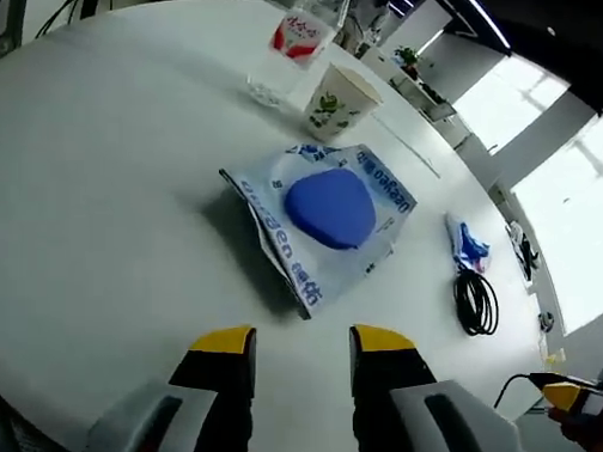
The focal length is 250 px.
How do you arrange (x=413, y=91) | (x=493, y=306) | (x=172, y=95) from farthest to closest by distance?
(x=413, y=91), (x=493, y=306), (x=172, y=95)

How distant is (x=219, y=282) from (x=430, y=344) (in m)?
0.214

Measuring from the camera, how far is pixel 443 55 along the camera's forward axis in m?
4.352

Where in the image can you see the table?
[67, 197]

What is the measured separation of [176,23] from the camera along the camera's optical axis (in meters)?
0.264

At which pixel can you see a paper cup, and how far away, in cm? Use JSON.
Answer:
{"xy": [335, 99], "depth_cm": 23.6}

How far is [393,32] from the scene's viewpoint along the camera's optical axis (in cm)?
404.6

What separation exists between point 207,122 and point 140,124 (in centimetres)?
6.1

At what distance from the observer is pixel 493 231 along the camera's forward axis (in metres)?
0.731

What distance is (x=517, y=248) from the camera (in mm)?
1086

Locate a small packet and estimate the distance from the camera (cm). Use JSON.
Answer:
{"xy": [464, 244], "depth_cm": 37.2}

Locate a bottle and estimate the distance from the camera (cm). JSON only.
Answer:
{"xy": [306, 32], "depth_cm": 18.7}

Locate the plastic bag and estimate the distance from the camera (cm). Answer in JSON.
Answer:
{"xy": [282, 244], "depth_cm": 15.0}

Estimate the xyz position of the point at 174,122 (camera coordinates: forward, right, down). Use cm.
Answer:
(17.4, -10.4, -8.3)

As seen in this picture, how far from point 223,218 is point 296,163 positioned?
0.093 m

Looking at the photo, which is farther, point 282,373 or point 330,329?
point 330,329

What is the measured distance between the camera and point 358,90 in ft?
0.720

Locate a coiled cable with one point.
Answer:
(476, 303)

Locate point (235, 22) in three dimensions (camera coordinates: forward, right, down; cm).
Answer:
(38.1, -13.9, -41.9)

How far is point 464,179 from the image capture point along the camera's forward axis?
788mm

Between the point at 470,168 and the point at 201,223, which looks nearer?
the point at 201,223

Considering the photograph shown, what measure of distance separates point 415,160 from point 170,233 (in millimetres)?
491

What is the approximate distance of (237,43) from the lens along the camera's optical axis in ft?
1.052
